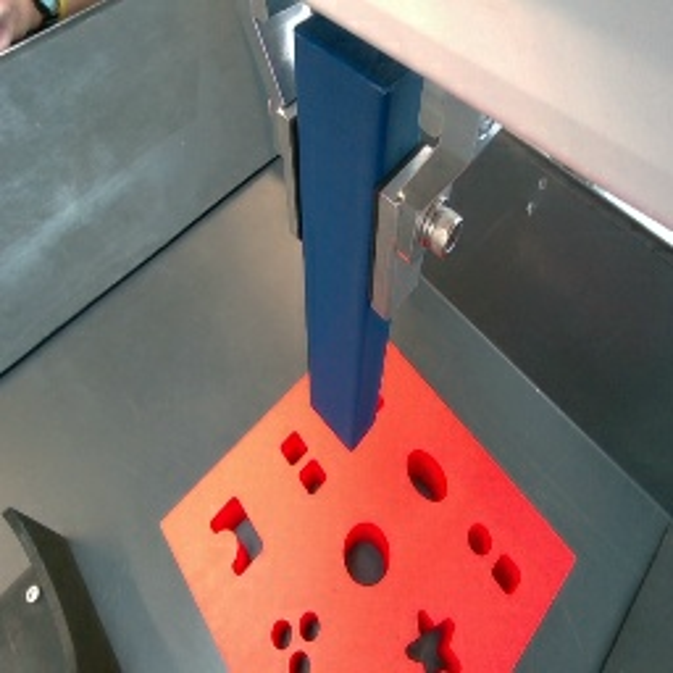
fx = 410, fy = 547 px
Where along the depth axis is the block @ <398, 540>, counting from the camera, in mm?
about 314 millimeters

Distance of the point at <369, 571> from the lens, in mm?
about 343 millimeters

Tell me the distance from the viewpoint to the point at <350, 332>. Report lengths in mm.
about 156 millimeters

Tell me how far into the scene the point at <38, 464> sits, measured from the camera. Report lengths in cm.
about 40.0 centimeters

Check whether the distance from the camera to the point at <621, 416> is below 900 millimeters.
yes

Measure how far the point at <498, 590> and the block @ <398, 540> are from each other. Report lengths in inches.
about 3.0 inches

